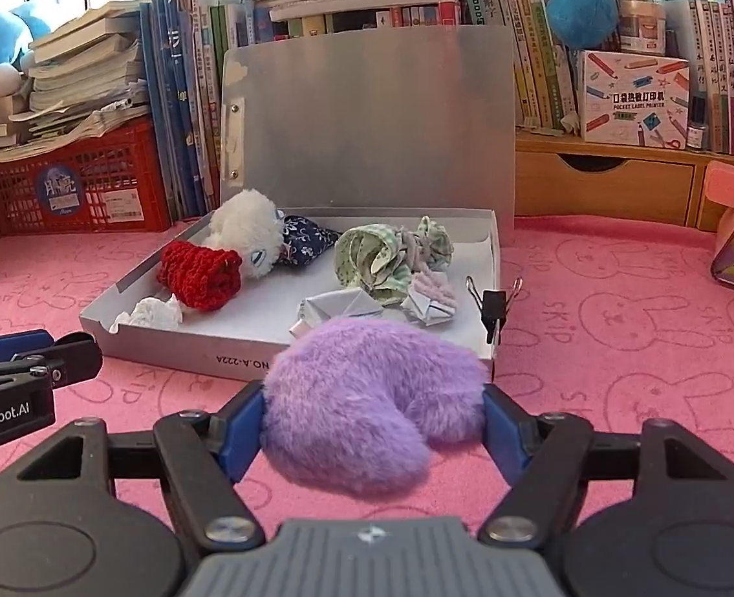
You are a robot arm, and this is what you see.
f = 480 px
How far away from the viewer does the spot at pixel (x=350, y=297) sit? In metres, please. Answer: Approximately 0.312 m.
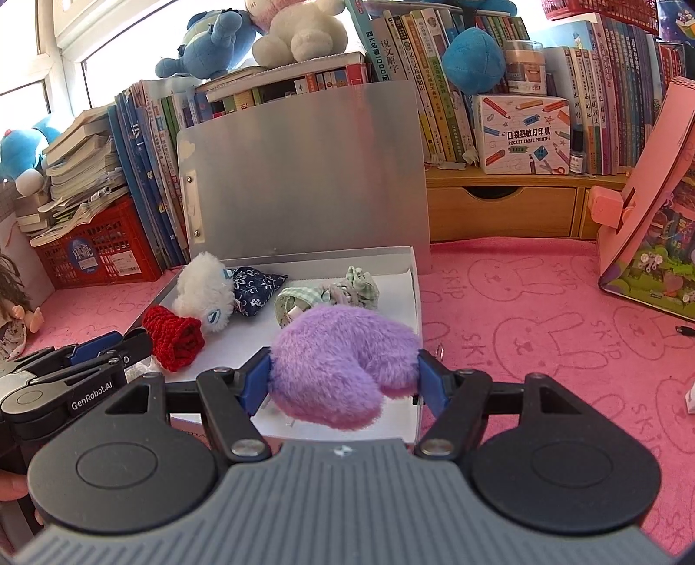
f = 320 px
How far away from the viewer does the spot at pixel (x=224, y=288) sit? In metres, please. Answer: Approximately 0.306 m.
